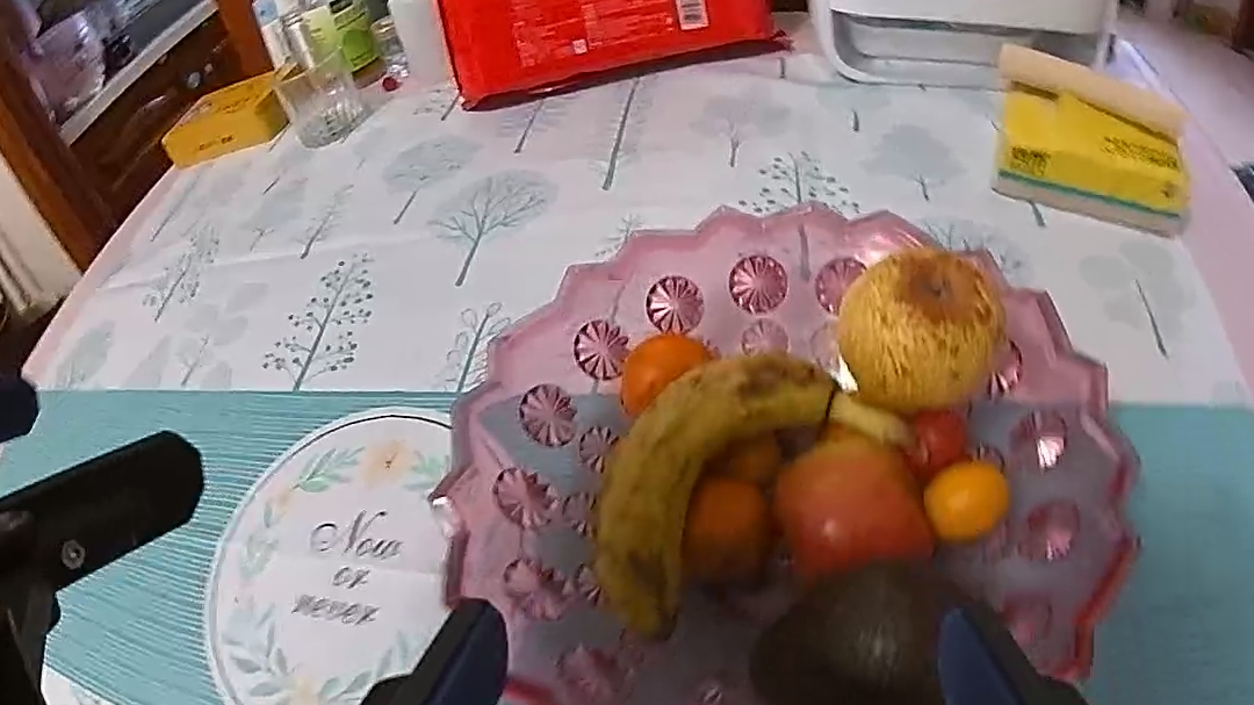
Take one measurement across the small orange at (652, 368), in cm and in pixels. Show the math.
Real size: about 4.1 cm
Endpoints: (620, 393), (692, 338)
Size in pixels = sqrt((692 - 620)^2 + (393 - 338)^2) = 91 px
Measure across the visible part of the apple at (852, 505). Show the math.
Real size: about 5.4 cm
Endpoints: (778, 520), (918, 492)
Size in pixels = sqrt((918 - 778)^2 + (520 - 492)^2) = 143 px
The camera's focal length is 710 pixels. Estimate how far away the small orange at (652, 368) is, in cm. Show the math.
Depth = focal length * real size / size in pixels = 710 * 4.1 / 91 = 32.0 cm
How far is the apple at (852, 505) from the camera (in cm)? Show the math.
Depth = focal length * real size / size in pixels = 710 * 5.4 / 143 = 26.8 cm
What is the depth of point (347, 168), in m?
0.558
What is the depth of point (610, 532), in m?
0.255
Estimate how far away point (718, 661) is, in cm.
26.8
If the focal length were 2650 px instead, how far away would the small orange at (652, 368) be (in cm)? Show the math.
Depth = focal length * real size / size in pixels = 2650 * 4.1 / 91 = 119.4 cm
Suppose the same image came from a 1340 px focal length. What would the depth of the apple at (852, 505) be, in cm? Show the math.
Depth = focal length * real size / size in pixels = 1340 * 5.4 / 143 = 50.6 cm
